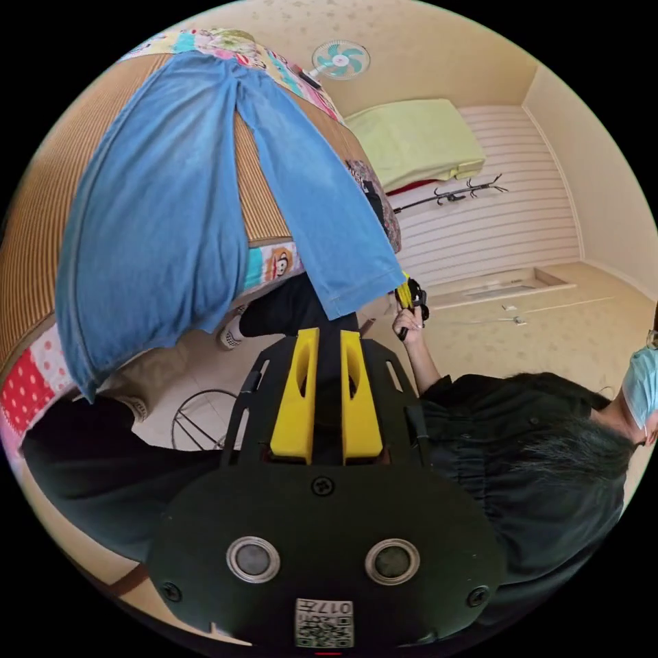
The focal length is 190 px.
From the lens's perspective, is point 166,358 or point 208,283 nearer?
point 208,283

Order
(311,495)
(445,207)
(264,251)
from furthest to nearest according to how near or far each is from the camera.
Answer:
(445,207) → (264,251) → (311,495)

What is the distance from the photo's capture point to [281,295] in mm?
526

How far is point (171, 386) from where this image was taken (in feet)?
2.008

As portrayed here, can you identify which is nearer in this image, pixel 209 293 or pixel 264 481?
pixel 264 481

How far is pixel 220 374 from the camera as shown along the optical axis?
2.595 feet

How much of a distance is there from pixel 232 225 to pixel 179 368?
0.712 meters

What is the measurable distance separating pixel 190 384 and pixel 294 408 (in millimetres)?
868

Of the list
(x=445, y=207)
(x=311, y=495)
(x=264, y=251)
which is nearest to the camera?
(x=311, y=495)

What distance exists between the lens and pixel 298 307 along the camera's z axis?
1.634ft

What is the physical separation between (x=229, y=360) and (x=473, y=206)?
8.549 ft

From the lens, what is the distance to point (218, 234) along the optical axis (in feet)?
0.719

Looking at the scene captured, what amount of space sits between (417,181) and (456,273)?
1140mm

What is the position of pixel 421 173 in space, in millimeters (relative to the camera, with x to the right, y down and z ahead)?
(864, -1589, 1358)

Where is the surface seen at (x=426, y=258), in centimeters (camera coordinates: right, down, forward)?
(111.8, -92.0, 203.2)

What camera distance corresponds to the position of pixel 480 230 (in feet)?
5.164

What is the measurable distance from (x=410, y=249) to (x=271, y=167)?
7.142 feet

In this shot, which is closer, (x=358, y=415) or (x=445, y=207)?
(x=358, y=415)

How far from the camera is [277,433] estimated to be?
65 millimetres

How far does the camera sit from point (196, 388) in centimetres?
69.7

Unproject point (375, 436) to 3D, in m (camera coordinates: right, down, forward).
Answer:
(0.016, 0.037, 0.066)

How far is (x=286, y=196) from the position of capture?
0.315m

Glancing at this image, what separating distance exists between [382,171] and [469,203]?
101.2 centimetres
